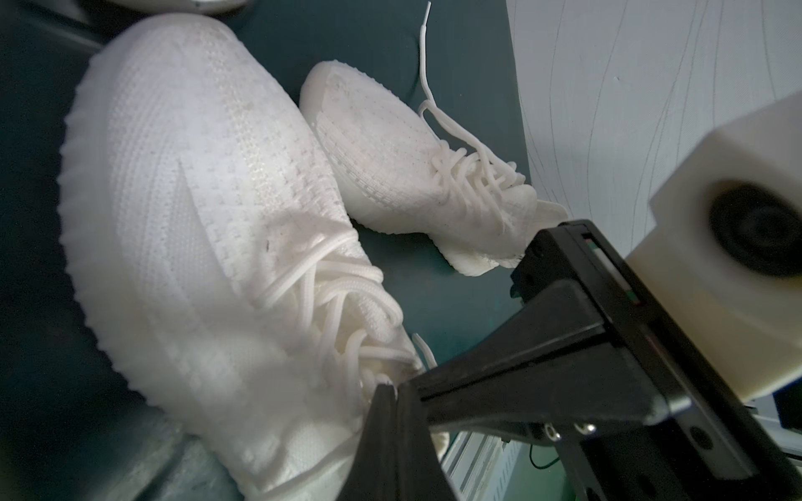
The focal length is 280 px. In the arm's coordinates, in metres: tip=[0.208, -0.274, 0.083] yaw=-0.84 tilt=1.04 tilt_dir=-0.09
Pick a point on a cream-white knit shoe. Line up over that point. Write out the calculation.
Cream-white knit shoe: at (413, 186)
Where the gripper would land: (367, 392)
Offset right in the picture ≈ 0.054 m
Offset up in the picture ≈ 0.094 m
Picture right, in the arm's axes = (cos(yaw), sin(yaw)) = (cos(-0.84), sin(-0.84)) = (0.667, -0.745)
Picture up, in the arm's axes = (-sin(yaw), cos(yaw)) = (0.745, 0.667)
Move = offset right × picture right + offset up × picture up = 0.054 × (0.667, -0.745) + 0.094 × (0.745, 0.667) = (0.106, 0.022) m
New position = tip + move = (0.208, -0.274) + (0.106, 0.022) = (0.314, -0.252) m
Length of the move = √(0.106² + 0.022²) = 0.108 m
Lined up to begin with (within 0.02 m)? 0.108 ≥ 0.02, so no
